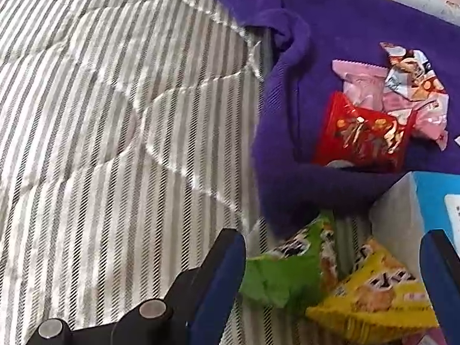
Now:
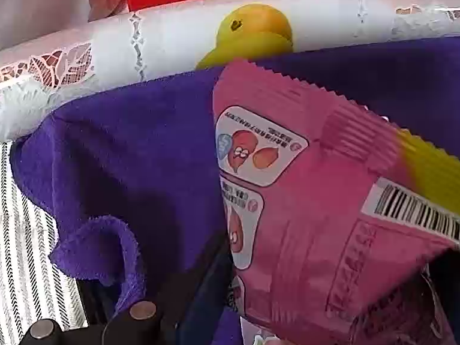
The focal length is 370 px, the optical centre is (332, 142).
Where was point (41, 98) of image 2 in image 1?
out of view
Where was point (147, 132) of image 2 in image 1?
[310, 2]
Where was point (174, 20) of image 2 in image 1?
out of view
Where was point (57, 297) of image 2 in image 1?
[222, 55]
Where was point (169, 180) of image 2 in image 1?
[313, 30]
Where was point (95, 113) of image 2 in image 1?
out of view
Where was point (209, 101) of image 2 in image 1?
[345, 3]
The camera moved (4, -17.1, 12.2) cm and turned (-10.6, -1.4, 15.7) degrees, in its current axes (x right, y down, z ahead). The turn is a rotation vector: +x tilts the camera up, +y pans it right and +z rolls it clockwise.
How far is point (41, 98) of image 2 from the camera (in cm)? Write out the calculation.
Match in image 1: out of view, so can't triangulate
Depth by eye ≈ 13.7 cm
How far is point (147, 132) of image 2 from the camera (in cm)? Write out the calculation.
Match in image 1: (310, 2)
Lens distortion: too large to triangulate
Depth by eye ≈ 17.4 cm
